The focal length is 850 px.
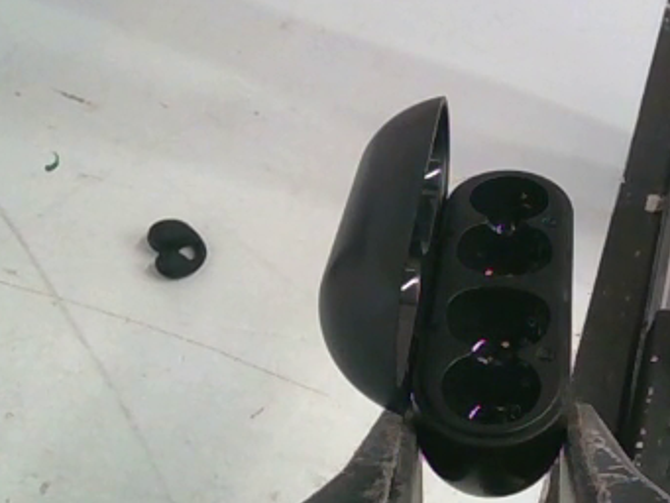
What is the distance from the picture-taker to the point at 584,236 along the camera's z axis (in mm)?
413

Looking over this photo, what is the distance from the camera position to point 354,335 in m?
0.120

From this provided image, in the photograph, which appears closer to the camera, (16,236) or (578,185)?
(16,236)

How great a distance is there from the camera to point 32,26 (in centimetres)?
48.4

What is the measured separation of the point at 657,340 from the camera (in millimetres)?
364

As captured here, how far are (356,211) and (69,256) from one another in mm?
272

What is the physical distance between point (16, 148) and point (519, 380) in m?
0.346

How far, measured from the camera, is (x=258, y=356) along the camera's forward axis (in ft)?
1.156

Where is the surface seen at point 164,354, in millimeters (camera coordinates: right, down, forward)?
(-65, 41, 351)

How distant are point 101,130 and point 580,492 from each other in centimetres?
37.3

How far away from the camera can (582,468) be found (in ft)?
0.345

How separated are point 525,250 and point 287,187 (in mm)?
280

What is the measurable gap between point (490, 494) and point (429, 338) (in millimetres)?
26

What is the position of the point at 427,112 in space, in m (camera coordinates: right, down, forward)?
(0.016, -0.024, 0.148)

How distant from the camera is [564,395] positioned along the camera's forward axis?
0.123m

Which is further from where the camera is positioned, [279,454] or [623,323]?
[623,323]

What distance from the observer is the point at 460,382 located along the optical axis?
4.97 inches

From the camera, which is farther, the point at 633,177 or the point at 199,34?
the point at 199,34

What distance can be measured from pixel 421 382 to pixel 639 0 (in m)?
0.528

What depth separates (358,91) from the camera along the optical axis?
47.3 centimetres

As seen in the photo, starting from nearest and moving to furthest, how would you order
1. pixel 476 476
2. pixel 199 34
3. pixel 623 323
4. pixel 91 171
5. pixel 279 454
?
1. pixel 476 476
2. pixel 279 454
3. pixel 623 323
4. pixel 91 171
5. pixel 199 34

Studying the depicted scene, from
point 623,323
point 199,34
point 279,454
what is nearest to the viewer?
point 279,454

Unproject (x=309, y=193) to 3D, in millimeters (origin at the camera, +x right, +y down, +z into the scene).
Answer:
(-10, -27, 419)
